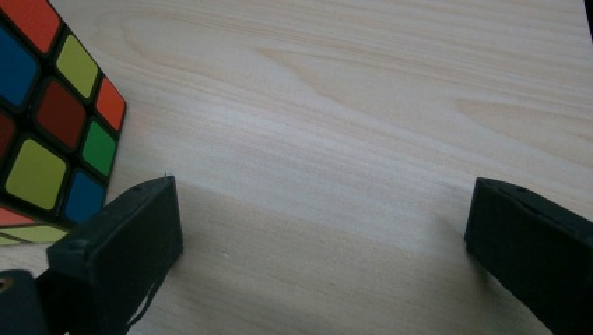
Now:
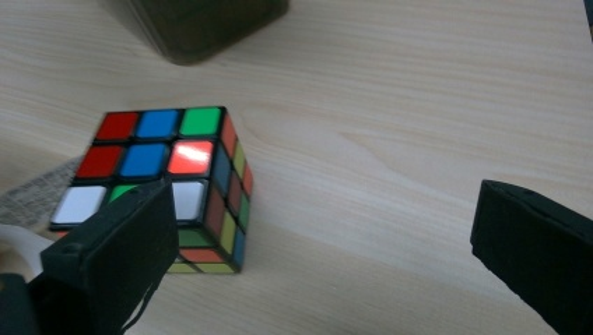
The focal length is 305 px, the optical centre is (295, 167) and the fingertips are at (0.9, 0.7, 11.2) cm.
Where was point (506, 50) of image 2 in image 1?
out of view
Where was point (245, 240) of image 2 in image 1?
[106, 194]
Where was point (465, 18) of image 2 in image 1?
out of view
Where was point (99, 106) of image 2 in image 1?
out of view
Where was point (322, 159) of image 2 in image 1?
[228, 83]
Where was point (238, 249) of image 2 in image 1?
[79, 203]
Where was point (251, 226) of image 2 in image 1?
[116, 174]
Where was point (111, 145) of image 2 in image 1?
out of view
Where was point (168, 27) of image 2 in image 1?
out of view
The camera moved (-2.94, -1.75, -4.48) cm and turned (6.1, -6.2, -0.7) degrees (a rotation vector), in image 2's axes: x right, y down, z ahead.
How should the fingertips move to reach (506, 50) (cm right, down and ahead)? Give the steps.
Same point in image 1: out of view, so can't triangulate
Depth ≈ 21.4 cm
Right of the camera ≈ 15.0 cm
Down from the camera ≈ -8.3 cm
Offset = (right, down, depth) - fingertips = (15.0, -8.3, 21.4) - (0.9, 0.7, 11.2) = (14.1, -9.0, 10.2) cm
Between the fingers? no
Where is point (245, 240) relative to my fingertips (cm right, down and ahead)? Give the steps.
Same point in image 1: (106, 194)
Lens distortion: small
Corrected for the turn = (106, 194) rotated by (-6.1, 6.2, 0.7) degrees = (146, 223)
Parallax in x = 146 - 245 = -99 px
Pixels from centre = 146 - 295 = -149 px
Depth = (focal length × move right - pixels from centre × move ahead) / parallax = (305 × (-2.94) - (-149) × (-4.48)) / (-99) = (-896.7 - 667.52) / (-99) = -1564.22 / (-99) = 15.8 cm
Right of the camera = (x - centre x) × depth / focal length = (245 - 295) × 15.8 / 305 = -2.6 cm
Down from the camera = (y - centre y) × depth / focal length = (240 - 167) × 15.8 / 305 = 3.8 cm
Offset = (right, down, depth) - fingertips = (-2.6, 3.8, 15.8) - (0.9, 0.7, 11.2) = (-3.5, 3.1, 4.6) cm
Between the fingers? no
